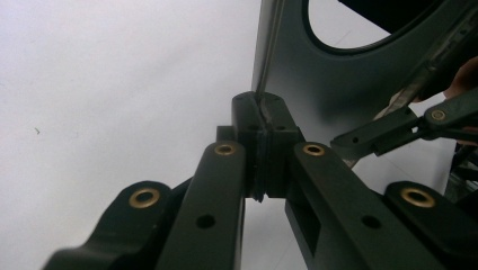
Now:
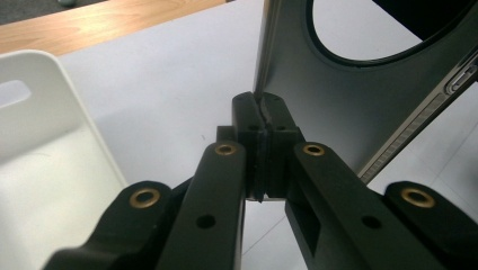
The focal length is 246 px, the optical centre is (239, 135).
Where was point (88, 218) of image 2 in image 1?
out of view
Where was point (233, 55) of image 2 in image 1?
[95, 26]
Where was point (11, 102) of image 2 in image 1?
out of view
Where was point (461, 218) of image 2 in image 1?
on the gripper
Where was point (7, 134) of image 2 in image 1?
out of view
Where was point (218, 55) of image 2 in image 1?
[71, 28]
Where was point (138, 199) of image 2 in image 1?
on the gripper
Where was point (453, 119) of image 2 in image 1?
hidden
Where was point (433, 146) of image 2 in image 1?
hidden
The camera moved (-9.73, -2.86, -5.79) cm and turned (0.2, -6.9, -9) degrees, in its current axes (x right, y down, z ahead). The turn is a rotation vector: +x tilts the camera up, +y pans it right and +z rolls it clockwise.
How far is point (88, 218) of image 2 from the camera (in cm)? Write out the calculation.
In image 1: out of view, so can't triangulate
Depth ≈ 21.2 cm
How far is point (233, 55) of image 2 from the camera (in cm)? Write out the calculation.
In image 1: (95, 26)
Lens distortion: small
Corrected for the turn = (95, 26) rotated by (-0.2, 6.9, 9) degrees = (150, 15)
Parallax in x = 150 − 233 = -83 px
Pixels from centre = 150 − 239 = -89 px
Depth = (focal length × move right − pixels from centre × move ahead) ÷ parallax = (246 × (-9.73) − (-89) × (-5.79)) ÷ (-83) = (-2393.58 − 515.31) ÷ (-83) = -2908.89 ÷ (-83) = 35.0 cm
